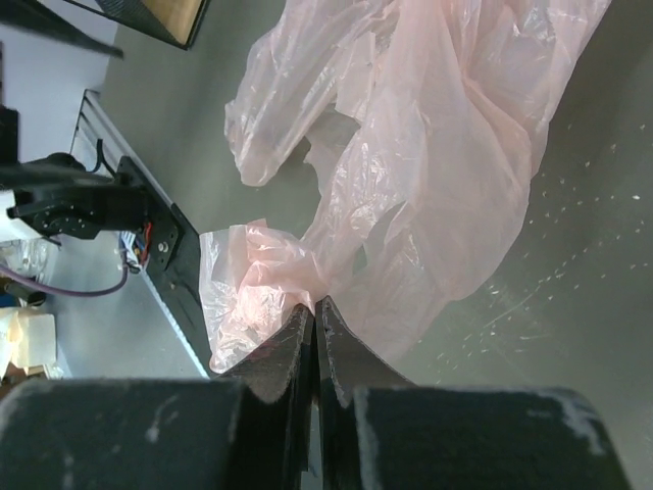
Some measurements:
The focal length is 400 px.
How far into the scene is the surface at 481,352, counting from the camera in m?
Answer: 0.273 meters.
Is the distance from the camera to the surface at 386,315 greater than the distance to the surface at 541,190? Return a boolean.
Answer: False
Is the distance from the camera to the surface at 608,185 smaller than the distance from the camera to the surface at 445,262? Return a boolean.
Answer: False
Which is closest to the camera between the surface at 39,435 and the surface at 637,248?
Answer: The surface at 39,435.
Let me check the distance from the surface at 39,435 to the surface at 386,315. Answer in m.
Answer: 0.135 meters.
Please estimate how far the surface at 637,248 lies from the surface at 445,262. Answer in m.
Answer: 0.131 meters.
